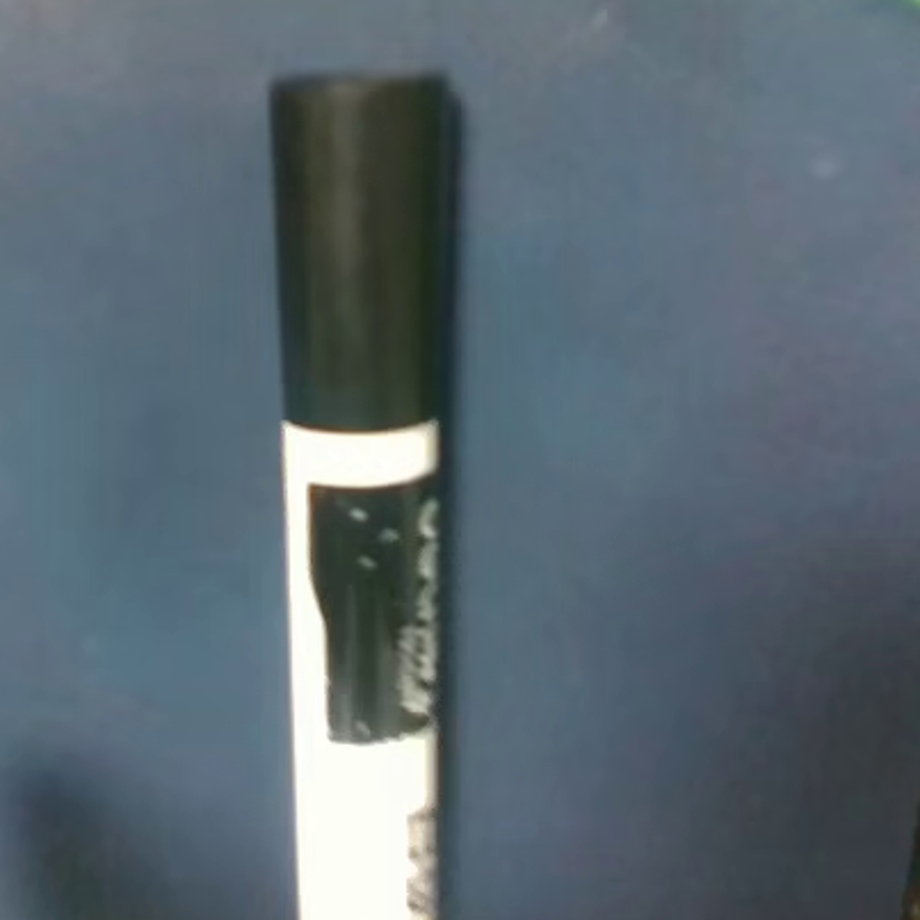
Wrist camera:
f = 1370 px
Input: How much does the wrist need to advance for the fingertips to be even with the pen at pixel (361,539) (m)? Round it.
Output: Approximately 0.02 meters
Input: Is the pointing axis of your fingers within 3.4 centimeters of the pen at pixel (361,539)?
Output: Yes
